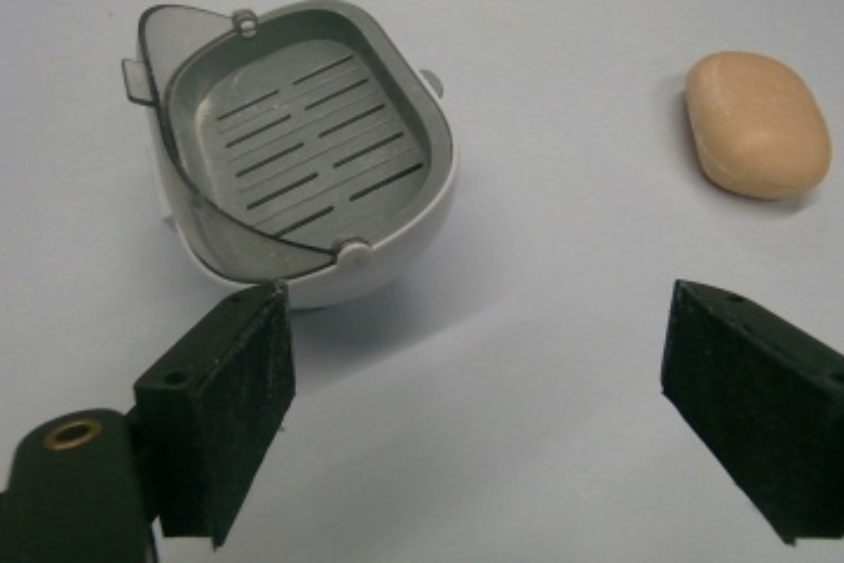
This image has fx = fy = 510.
Width of the tan soap bar located at (758, 120) please.
A: 40 millimetres
B: 58 millimetres
C: 84 millimetres
Answer: B
How far does the tan soap bar located at (758, 120) lie from the point of view of this shot?
A: 453 millimetres
B: 215 millimetres
Answer: B
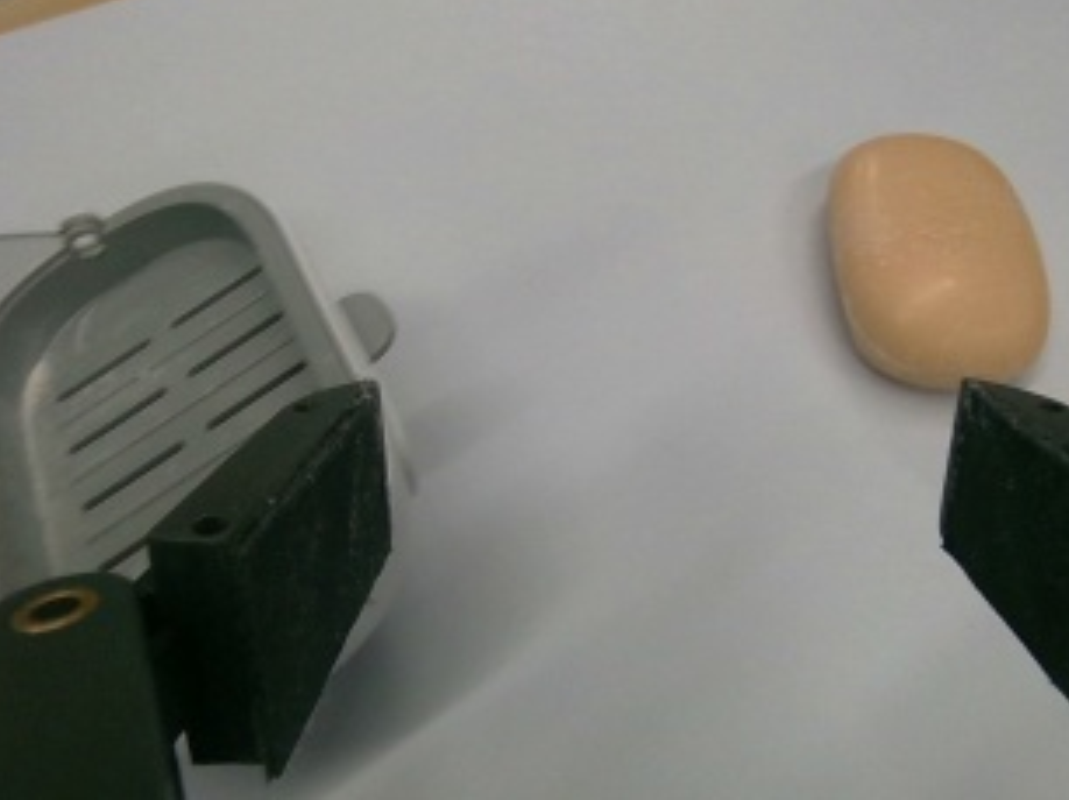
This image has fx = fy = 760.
How far does the tan soap bar located at (937, 267) lie from the point of view of this shot?
A: 202 millimetres
B: 293 millimetres
Answer: A
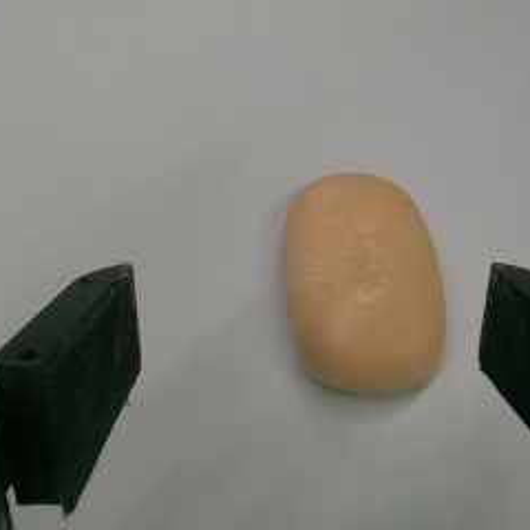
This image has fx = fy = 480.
How far does the tan soap bar located at (365, 303) lie from the point of view of this shot?
A: 103 millimetres
B: 165 millimetres
Answer: B
